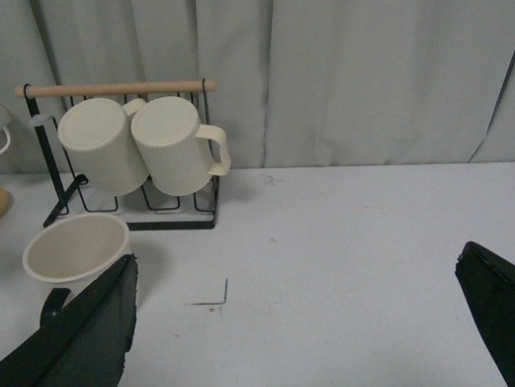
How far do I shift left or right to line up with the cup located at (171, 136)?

9.2 centimetres to the left

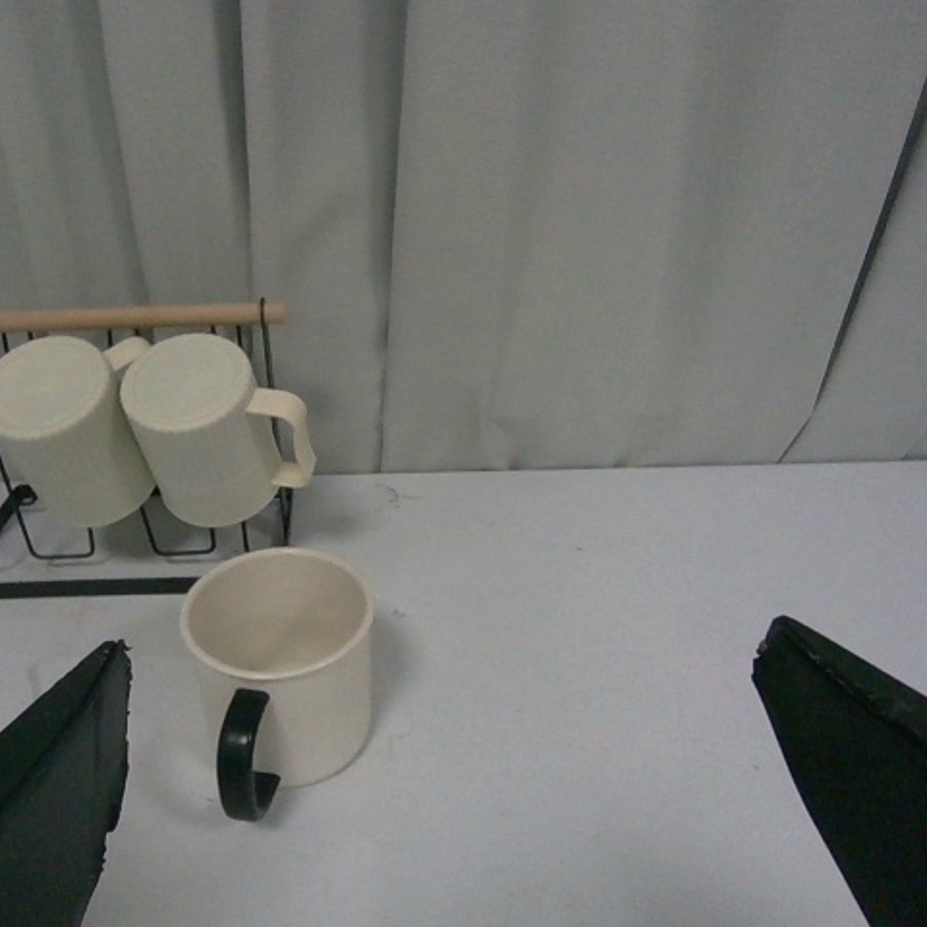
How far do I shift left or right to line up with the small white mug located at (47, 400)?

17.6 centimetres to the left

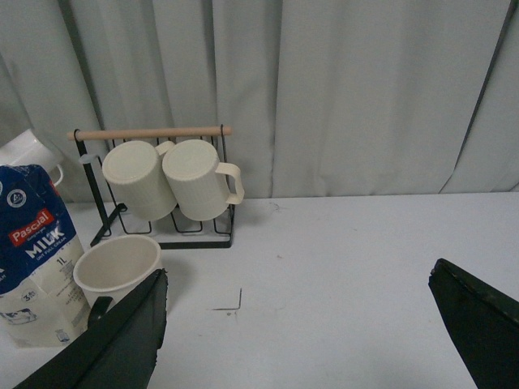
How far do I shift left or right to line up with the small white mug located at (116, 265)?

19.4 centimetres to the left

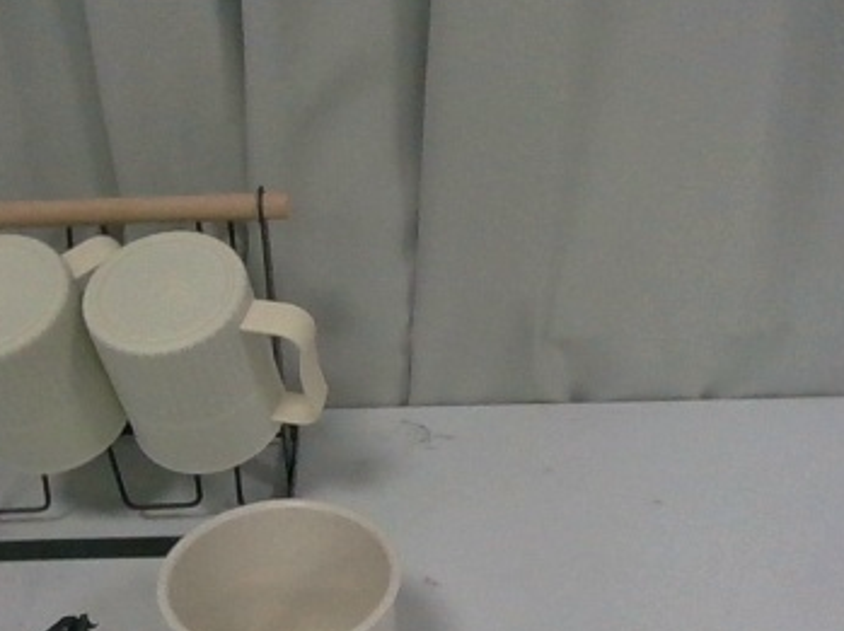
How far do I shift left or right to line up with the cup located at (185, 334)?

8.9 centimetres to the left

